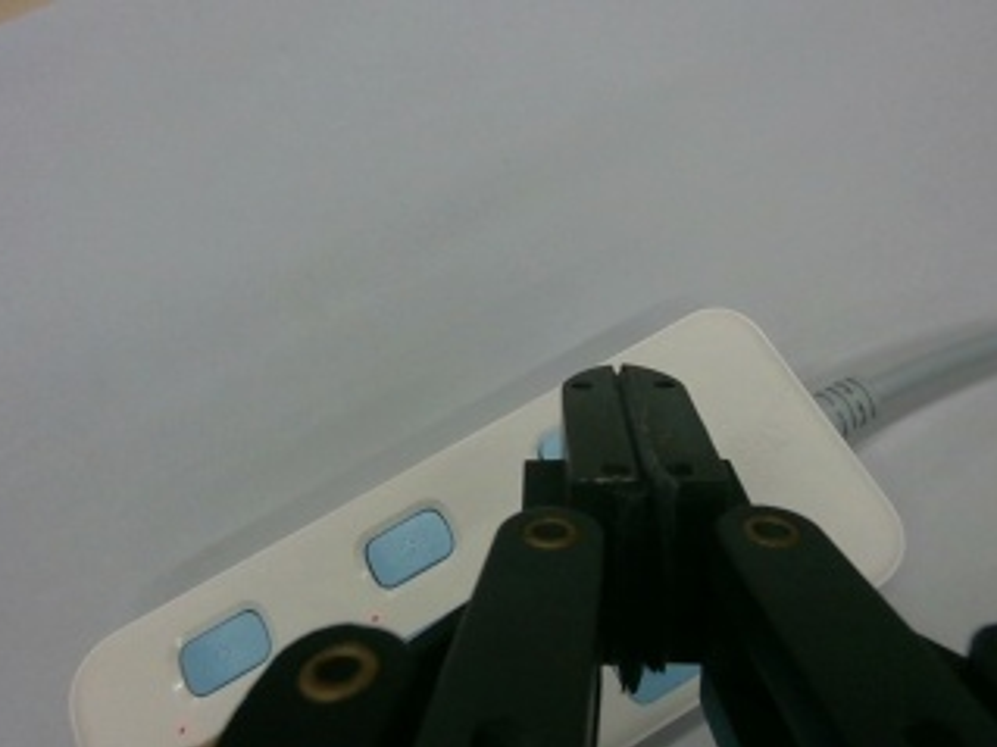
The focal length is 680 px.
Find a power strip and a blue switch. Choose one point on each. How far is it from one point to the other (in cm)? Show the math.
Power strip: at (376, 567), depth ≈ 14.2 cm
Blue switch: at (229, 648), depth ≈ 13.7 cm
Difference across the image ≈ 3.3 cm
Depth difference = 14.2 - 13.7 = 0.5 cm
Distance = √(difference across the image² + depth difference²) = √(3.3² + 0.5²) = 3.3 cm
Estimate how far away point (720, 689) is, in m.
0.073
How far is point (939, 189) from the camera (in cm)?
20.4
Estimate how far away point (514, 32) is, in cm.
23.3
